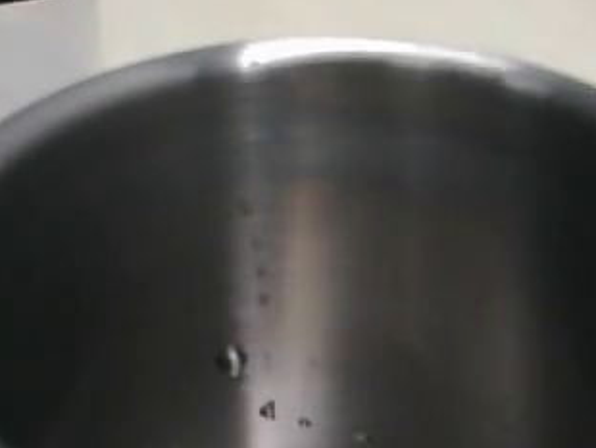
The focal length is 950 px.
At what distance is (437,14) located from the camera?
16.63 inches

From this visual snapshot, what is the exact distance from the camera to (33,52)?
0.240m

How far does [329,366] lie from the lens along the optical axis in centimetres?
13.2

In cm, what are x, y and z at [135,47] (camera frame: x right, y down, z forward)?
(-6.7, -7.2, 38.3)

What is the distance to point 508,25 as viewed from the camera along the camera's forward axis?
1.365 ft

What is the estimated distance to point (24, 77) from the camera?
24.2cm

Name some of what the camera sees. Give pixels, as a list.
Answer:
- cup (327,258)

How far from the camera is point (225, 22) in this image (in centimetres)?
40.6

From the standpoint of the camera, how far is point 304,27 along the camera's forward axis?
0.405 metres

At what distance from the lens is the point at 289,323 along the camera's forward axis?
0.131 m
